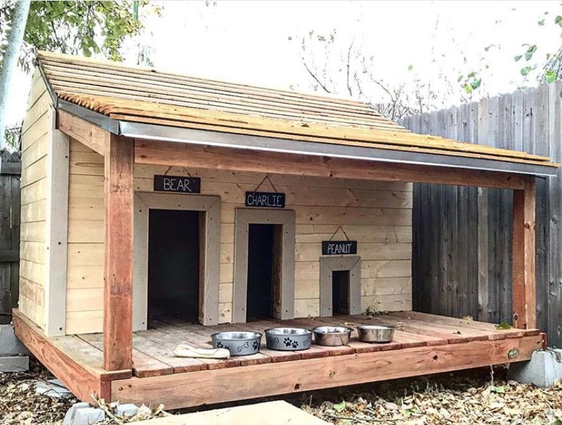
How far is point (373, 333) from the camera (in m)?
4.871
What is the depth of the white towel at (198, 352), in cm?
412.1
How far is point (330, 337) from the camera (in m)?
4.688
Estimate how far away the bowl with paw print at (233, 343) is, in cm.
424.6
